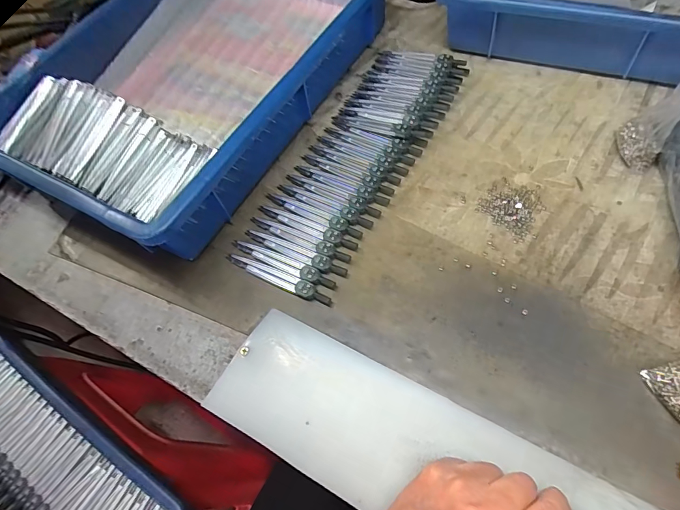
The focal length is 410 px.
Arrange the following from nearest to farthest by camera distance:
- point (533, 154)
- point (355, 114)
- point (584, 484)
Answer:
1. point (584, 484)
2. point (533, 154)
3. point (355, 114)

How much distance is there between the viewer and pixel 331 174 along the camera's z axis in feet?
1.396

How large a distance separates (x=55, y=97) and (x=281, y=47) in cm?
24.7

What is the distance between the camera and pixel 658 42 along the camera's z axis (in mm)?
375

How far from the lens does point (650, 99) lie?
1.347 ft

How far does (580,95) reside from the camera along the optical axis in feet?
1.410

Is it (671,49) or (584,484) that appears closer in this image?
(584,484)

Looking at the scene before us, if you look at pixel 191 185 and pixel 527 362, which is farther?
pixel 191 185

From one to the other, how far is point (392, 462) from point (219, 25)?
1.756 ft

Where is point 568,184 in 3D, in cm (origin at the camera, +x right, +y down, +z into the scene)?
(22.3, -6.9, 38.3)

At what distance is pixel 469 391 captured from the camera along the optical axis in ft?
1.015

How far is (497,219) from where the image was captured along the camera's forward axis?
0.375m

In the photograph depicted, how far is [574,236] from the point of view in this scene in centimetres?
35.6

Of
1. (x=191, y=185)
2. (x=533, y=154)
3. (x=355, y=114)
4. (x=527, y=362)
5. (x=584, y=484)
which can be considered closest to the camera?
(x=584, y=484)

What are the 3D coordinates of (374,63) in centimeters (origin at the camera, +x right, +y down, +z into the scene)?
(4.4, -22.7, 49.2)

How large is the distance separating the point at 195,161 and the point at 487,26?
1.096 feet

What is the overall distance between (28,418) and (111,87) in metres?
0.382

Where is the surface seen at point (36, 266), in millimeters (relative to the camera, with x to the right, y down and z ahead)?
(-278, 11, 410)

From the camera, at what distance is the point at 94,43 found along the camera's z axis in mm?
472

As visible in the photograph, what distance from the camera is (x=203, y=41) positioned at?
0.535 m

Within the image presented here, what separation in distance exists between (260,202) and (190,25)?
28.4 centimetres

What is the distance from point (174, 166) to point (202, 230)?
70 millimetres

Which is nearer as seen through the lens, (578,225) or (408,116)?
(578,225)
